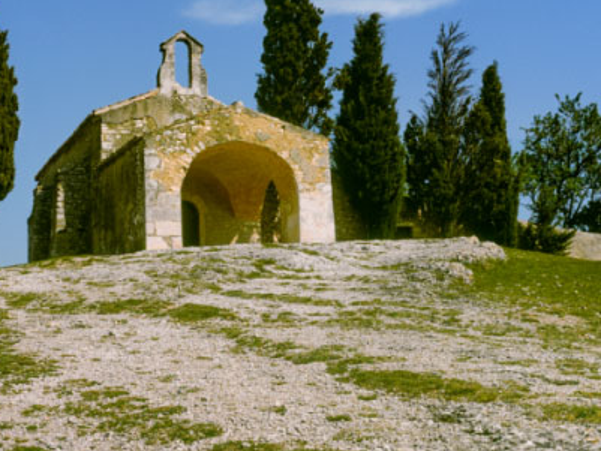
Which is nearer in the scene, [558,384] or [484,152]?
[558,384]

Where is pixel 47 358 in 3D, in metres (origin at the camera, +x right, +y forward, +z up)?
(-3.17, 11.75, -1.72)

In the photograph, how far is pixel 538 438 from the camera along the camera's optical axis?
792 centimetres

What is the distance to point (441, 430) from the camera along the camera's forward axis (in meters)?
8.30

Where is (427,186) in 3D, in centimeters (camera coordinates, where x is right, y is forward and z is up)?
(448, 3857, 149)

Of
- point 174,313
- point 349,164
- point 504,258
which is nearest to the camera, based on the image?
point 174,313

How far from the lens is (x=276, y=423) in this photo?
845 centimetres

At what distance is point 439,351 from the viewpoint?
41.6 feet

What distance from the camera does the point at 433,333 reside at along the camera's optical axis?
14.5m

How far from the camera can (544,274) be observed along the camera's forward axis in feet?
72.2

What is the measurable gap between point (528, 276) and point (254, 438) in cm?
1452

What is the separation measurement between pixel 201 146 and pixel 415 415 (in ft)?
56.0

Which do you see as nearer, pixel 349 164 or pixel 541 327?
pixel 541 327

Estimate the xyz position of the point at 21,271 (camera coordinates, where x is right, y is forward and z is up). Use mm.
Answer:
(-6022, 20117, -1046)

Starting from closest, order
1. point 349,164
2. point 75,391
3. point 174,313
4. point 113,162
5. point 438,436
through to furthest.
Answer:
1. point 438,436
2. point 75,391
3. point 174,313
4. point 113,162
5. point 349,164

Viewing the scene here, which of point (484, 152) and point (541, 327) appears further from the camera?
point (484, 152)

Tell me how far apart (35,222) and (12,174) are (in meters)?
3.21

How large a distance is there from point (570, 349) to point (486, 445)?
5.97 m

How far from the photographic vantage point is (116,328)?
46.5ft

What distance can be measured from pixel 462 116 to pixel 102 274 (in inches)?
918

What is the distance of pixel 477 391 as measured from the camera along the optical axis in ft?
32.4

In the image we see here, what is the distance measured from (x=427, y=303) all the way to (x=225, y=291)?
3.50 metres

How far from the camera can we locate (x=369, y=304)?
17.1 m
